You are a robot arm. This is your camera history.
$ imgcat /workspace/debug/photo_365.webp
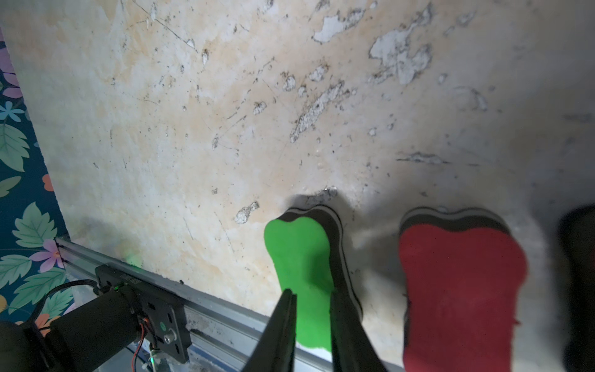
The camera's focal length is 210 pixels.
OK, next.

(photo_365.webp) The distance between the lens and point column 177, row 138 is 0.16 m.
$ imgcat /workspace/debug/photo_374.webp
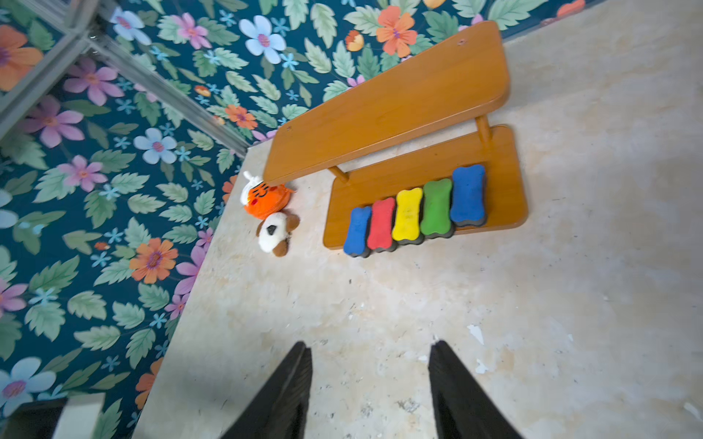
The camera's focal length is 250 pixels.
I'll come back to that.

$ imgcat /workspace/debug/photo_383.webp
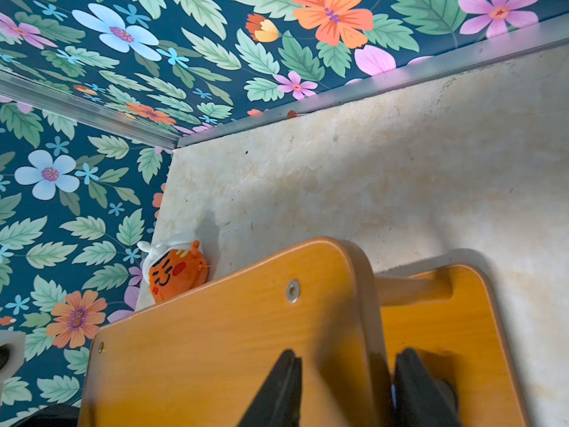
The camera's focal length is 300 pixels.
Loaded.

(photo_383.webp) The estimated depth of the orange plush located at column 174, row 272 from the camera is 0.46 m.
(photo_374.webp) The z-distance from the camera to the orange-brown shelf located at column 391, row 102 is 0.24 m.
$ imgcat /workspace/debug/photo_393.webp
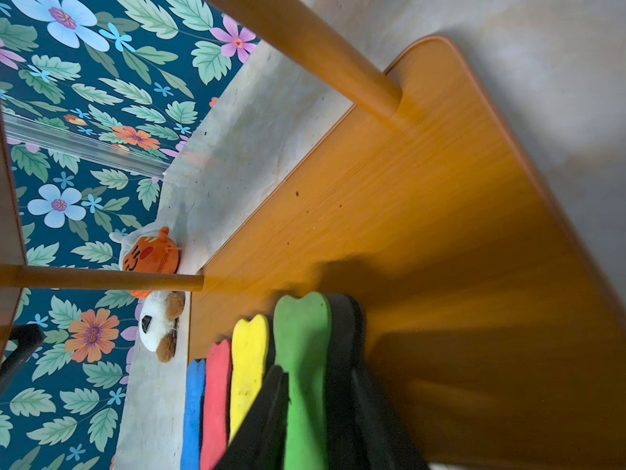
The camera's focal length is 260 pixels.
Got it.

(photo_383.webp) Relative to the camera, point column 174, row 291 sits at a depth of 0.46 m.
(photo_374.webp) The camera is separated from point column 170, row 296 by 0.65 m.
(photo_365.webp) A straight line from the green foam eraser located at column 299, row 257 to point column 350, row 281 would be 0.04 m long.
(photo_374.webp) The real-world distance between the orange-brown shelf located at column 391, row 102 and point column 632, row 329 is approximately 0.27 m.
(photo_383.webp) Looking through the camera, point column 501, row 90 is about 0.20 m away.
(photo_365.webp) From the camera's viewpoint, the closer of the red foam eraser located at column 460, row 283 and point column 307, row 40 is the red foam eraser located at column 460, row 283.
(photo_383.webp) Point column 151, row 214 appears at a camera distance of 0.80 m.
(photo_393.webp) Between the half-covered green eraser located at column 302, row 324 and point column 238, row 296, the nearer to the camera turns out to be the half-covered green eraser located at column 302, row 324.
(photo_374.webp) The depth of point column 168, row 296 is 0.65 m.
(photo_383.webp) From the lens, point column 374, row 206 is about 0.27 m away.
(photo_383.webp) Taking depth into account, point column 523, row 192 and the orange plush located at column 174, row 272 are 0.43 m apart.
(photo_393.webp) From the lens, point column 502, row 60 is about 0.09 m away.
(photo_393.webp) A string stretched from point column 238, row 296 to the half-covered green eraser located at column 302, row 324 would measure 0.11 m.
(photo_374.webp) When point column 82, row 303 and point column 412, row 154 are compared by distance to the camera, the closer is point column 412, row 154.
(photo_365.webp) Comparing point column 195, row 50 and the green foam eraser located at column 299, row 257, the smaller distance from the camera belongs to the green foam eraser located at column 299, row 257.
